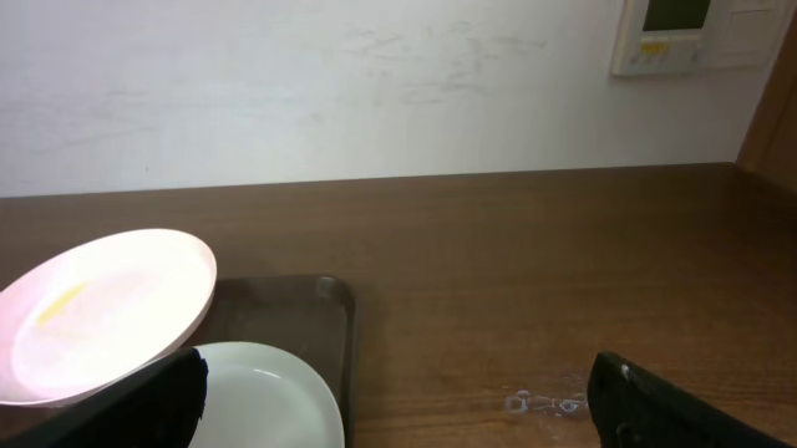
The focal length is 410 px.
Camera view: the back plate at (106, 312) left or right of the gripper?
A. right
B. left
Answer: B.
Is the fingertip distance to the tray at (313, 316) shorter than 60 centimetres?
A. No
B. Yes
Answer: B.
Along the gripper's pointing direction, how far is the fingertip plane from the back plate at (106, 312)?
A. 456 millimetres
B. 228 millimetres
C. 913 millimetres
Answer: B.
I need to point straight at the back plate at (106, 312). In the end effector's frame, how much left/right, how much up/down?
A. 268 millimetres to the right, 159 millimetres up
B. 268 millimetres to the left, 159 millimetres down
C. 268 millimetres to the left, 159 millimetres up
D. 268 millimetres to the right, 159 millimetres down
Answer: B.
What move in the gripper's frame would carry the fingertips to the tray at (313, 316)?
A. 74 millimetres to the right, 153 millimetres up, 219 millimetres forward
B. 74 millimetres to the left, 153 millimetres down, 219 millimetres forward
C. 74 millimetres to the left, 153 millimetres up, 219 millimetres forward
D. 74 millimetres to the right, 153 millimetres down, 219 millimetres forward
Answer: B.
